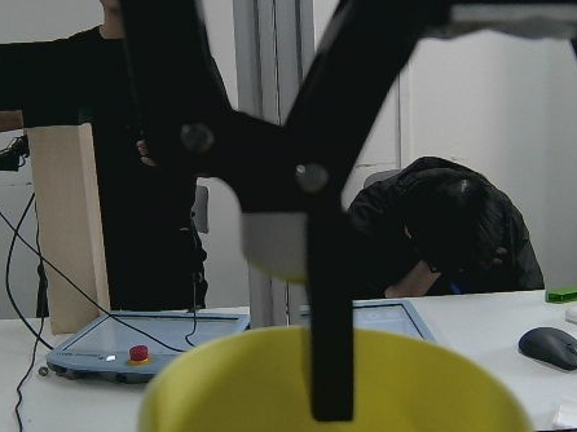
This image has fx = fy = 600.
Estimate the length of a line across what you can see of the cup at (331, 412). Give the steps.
Real size: about 7.1 cm
Edge pixels: (140, 412), (525, 412)
Apparent size = 525 - 140 = 385 px
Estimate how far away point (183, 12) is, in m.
0.109
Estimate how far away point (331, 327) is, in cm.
12.7
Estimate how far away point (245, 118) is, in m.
0.115
